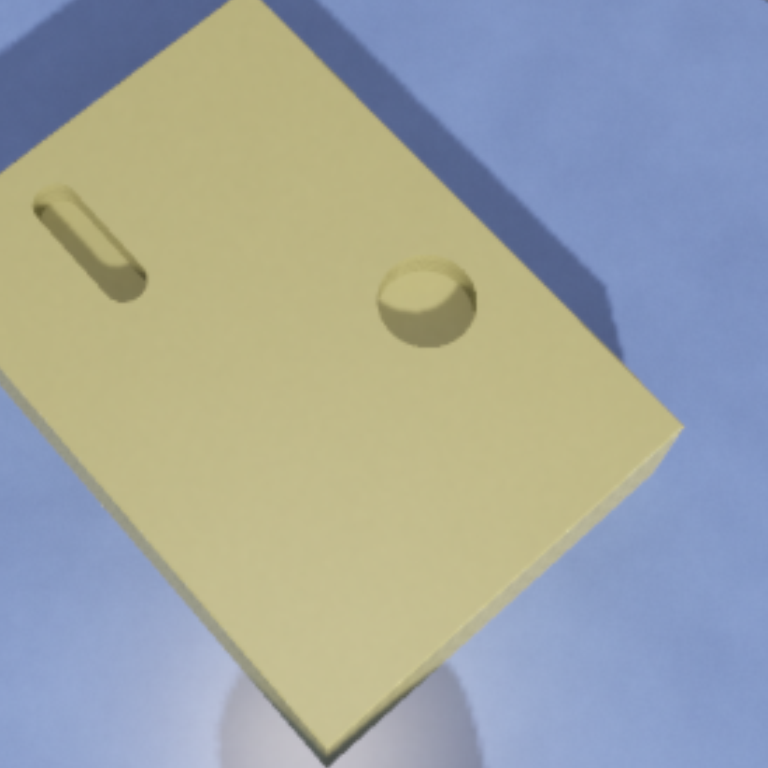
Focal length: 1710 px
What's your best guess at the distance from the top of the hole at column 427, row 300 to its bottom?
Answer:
1.1 cm
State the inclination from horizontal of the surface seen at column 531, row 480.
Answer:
0°
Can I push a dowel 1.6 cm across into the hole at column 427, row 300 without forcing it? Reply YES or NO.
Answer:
YES
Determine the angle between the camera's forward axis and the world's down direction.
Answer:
18°
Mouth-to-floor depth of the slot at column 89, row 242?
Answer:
1.1 cm
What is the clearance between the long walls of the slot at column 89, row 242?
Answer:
1.2 cm
